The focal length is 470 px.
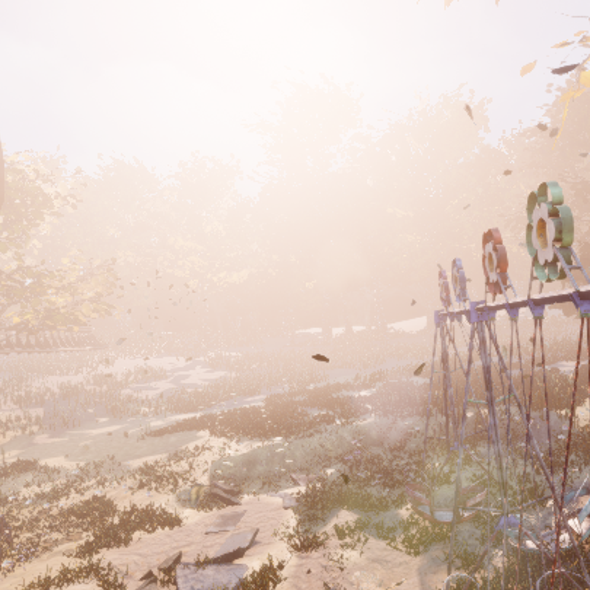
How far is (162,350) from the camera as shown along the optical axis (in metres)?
70.2

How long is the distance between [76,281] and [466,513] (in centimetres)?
3453

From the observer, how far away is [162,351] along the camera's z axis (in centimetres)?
6894

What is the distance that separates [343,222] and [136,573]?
56487 mm

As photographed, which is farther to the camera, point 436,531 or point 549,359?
point 549,359

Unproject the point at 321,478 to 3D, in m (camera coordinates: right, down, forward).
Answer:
(1.14, 7.62, 18.89)

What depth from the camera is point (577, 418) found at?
17759 mm

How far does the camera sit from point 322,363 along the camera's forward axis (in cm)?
5460

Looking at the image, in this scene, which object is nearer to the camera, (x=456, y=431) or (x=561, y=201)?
(x=561, y=201)

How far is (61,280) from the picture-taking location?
113 feet

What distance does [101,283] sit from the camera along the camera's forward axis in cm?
3857

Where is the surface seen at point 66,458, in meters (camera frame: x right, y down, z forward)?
(-12.82, 9.41, 28.23)

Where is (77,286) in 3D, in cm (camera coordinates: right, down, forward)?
(-1658, -53, 3940)

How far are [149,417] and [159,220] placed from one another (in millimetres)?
38528

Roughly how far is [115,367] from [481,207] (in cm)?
5100

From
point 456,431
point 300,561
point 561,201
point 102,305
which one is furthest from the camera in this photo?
point 102,305

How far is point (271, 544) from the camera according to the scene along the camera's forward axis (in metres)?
13.7

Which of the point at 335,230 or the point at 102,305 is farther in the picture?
the point at 335,230

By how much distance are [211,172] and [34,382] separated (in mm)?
34809

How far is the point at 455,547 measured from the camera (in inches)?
460

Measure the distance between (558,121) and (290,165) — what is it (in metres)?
42.8

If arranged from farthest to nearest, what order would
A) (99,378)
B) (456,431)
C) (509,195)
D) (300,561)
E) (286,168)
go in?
(286,168) > (509,195) > (99,378) > (456,431) > (300,561)

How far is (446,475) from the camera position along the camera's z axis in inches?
654
